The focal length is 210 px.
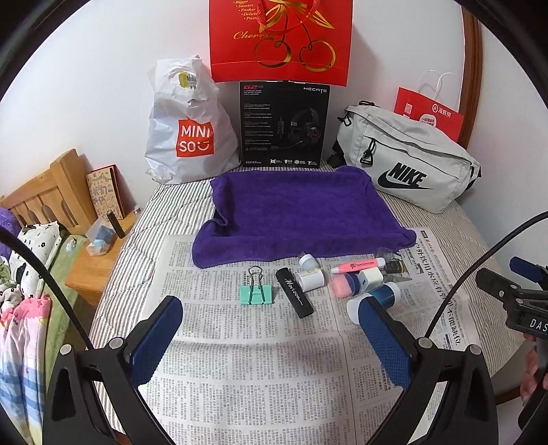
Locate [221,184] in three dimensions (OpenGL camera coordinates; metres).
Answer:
(-0.102, 0.110, -0.417)

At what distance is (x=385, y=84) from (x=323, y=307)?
62.8 centimetres

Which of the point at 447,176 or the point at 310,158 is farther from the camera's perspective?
the point at 310,158

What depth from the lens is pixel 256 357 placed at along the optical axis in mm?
217

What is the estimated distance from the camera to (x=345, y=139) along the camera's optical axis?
488mm

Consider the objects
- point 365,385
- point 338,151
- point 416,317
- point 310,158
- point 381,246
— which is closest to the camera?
point 365,385

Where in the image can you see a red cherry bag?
(281,38)

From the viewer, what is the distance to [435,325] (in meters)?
0.229

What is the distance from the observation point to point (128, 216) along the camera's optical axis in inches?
26.80

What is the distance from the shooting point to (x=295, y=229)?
0.370 m

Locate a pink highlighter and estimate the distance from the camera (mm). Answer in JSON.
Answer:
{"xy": [360, 266], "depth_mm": 296}

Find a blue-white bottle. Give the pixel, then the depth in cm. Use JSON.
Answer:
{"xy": [386, 294], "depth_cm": 24.4}

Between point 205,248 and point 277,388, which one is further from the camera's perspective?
point 205,248

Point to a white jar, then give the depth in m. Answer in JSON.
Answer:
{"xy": [311, 279], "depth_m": 0.276}

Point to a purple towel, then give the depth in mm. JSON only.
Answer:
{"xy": [295, 212], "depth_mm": 402}

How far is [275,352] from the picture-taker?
223 mm

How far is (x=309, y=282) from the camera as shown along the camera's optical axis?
0.903 ft

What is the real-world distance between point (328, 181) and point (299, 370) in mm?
391

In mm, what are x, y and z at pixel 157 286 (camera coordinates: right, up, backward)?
(-175, -74, -285)

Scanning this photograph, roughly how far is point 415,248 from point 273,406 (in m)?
0.365

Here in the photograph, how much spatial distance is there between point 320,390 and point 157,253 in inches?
12.98

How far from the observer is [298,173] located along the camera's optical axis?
1.484ft

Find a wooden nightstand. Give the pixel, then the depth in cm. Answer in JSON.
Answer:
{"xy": [96, 260], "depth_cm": 52.1}
